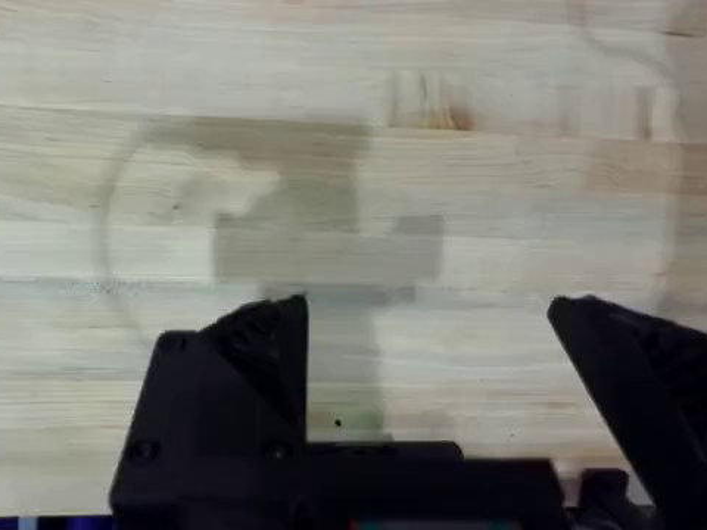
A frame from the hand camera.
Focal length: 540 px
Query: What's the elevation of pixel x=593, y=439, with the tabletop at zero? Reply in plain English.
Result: It's 0.0 inches up.
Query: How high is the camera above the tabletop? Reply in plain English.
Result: It's 18.2 inches up.
